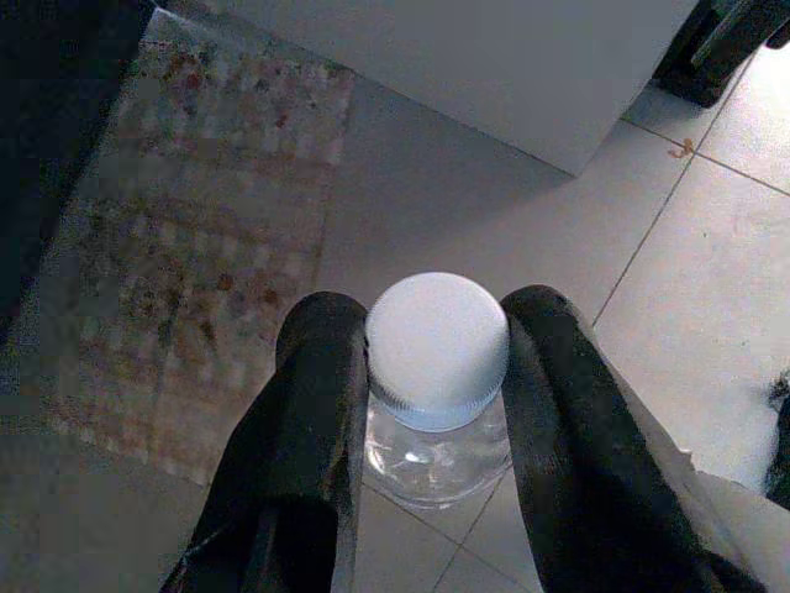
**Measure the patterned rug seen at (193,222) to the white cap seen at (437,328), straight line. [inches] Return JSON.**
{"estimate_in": 27.5}

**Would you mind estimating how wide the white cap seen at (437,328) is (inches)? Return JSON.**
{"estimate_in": 1.0}

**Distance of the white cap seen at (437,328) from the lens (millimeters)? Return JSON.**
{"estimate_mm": 90}

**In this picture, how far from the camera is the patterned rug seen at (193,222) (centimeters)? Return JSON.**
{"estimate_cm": 71.4}

